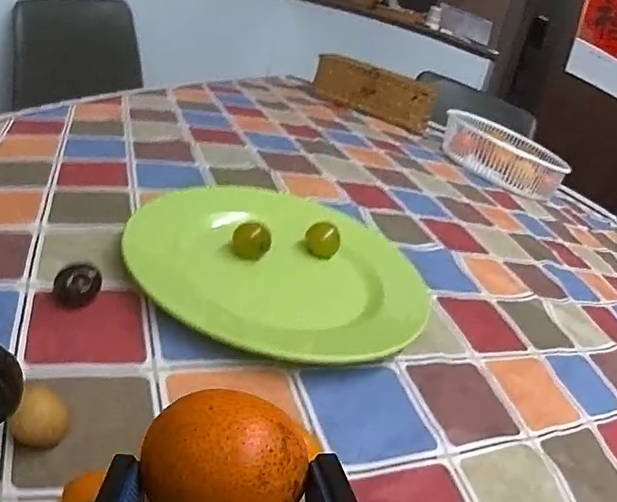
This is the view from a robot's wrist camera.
(1) For this image, is the surface at (187, 460) less than 14 cm away from the camera?
A: No B: Yes
Solution: B
(2) Estimate the distance from the camera to the surface at (50, 499).
A: 60.0 cm B: 25.6 cm C: 39.2 cm D: 16.8 cm
Solution: D
(3) How far back from the lens is the surface at (374, 480)?
A: 43.7 cm B: 83.3 cm C: 158.9 cm D: 22.9 cm
Solution: D
(4) Need depth of the surface at (590, 289) from the camera.
A: 56.4 cm B: 84.8 cm
Solution: A
(5) camera distance: the surface at (100, 432) less than the surface at (400, 439)?
A: Yes B: No
Solution: A
(6) Find the depth of the surface at (365, 34).
A: 90.0 cm B: 196.8 cm C: 430.1 cm
Solution: B
